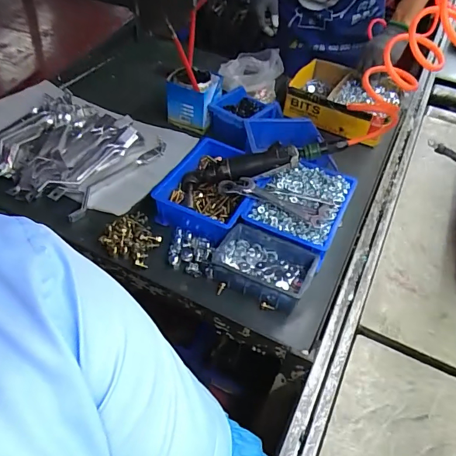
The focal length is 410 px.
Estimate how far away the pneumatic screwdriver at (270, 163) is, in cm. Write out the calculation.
Edges: (183, 204), (347, 142)
Actual span across the line of sight ≈ 30.6 cm
Span in the image = √((347 - 183)² + (204 - 142)²) = 175 px
Distance from the camera = focal length · actual span / span in the image = 410 · 30.6 / 175 = 71.7 cm
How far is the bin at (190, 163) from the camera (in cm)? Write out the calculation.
Edges: (221, 143), (186, 229)
Actual span across the line of sight ≈ 16.8 cm
Span in the image = √((221 - 186)² + (229 - 143)²) = 93 px
Distance from the camera = focal length · actual span / span in the image = 410 · 16.8 / 93 = 74.1 cm
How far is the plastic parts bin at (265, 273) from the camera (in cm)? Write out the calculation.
Edges: (216, 247), (307, 289)
Actual span across the line of sight ≈ 15.6 cm
Span in the image = √((307 - 216)² + (289 - 247)²) = 100 px
Distance from the camera = focal length · actual span / span in the image = 410 · 15.6 / 100 = 64.0 cm
